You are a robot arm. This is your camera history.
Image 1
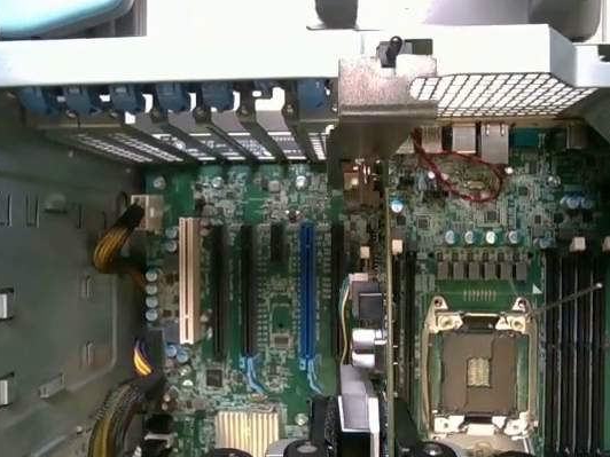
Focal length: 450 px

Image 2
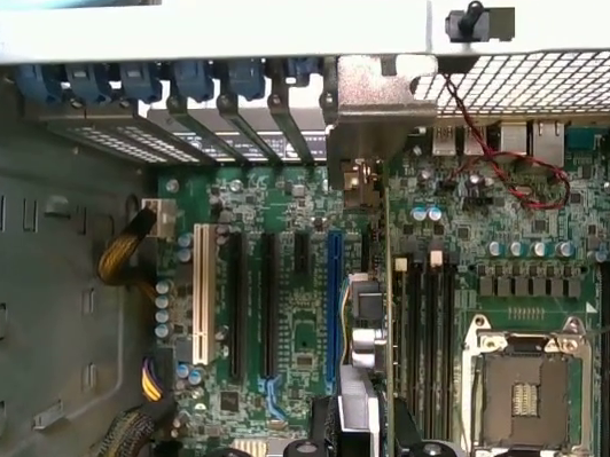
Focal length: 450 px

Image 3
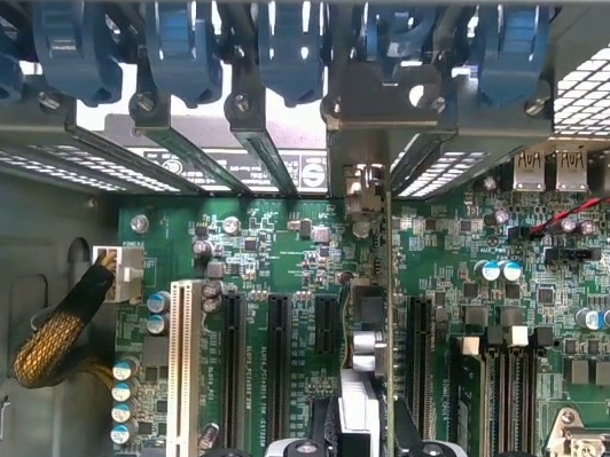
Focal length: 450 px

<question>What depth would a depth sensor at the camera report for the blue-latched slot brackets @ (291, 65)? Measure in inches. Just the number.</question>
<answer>3.3</answer>
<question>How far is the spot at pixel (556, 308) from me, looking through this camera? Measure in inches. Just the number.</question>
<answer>7.7</answer>
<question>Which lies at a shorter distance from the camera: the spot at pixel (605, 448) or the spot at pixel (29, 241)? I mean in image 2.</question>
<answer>spot at pixel (29, 241)</answer>
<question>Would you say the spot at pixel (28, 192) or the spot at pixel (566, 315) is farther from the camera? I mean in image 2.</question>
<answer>spot at pixel (566, 315)</answer>
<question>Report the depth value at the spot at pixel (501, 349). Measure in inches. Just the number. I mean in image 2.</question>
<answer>10.4</answer>
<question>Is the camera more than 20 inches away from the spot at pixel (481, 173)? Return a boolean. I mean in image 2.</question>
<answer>False</answer>
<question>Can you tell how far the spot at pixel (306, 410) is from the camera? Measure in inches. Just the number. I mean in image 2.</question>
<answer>11.0</answer>
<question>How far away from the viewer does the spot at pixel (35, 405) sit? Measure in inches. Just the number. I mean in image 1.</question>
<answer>8.8</answer>
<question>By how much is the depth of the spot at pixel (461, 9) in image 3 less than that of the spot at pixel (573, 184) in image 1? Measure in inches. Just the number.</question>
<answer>8.2</answer>
